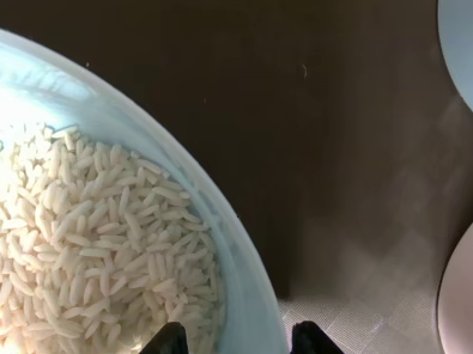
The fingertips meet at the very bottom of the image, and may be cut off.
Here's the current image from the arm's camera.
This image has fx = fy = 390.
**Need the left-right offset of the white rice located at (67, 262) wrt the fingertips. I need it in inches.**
left: 1.6

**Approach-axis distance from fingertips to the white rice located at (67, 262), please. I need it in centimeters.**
0.6

